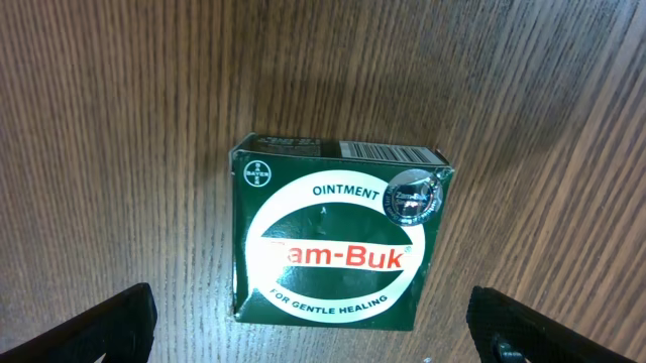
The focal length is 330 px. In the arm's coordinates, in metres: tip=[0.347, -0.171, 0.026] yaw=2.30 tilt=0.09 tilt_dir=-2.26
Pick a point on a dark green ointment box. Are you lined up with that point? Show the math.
Dark green ointment box: pixel (339, 200)
Where the gripper would land: (320, 276)
Offset right in the image ≈ 0.006 m
Offset up in the image ≈ 0.027 m
Image right, in the arm's axes = (cos(yaw), sin(yaw)) = (cos(2.30), sin(2.30)) = (-0.666, 0.746)
Image up, in the arm's axes = (-sin(yaw), cos(yaw)) = (-0.746, -0.666)
Move = offset right * image right + offset up * image up = 0.006 * (-0.666, 0.746) + 0.027 * (-0.746, -0.666) = (-0.024, -0.014) m
Target = tip + move = (0.347, -0.171) + (-0.024, -0.014) = (0.323, -0.185) m
Distance to move = sqrt((-0.024)^2 + (-0.014)^2) = 0.028 m
Lined up (within 0.02 m)? 0.028 >= 0.02, so no
